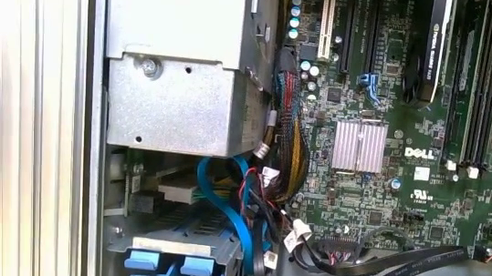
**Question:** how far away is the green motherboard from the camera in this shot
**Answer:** It's roughly 324 millimetres from the lens.

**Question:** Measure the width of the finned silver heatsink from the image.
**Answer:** My estimate is 43 millimetres.

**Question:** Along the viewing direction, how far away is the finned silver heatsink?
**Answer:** The finned silver heatsink sits about 312 millimetres away.

